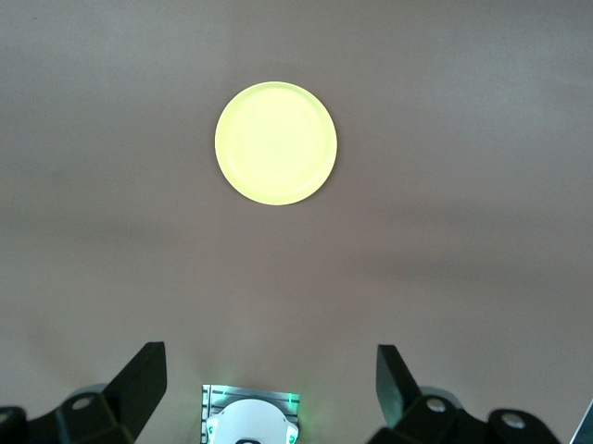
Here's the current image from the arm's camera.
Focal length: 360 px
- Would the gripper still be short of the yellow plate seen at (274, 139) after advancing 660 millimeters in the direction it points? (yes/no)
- no
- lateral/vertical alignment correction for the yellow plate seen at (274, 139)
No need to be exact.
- The move is 23 millimeters to the left and 144 millimeters up.
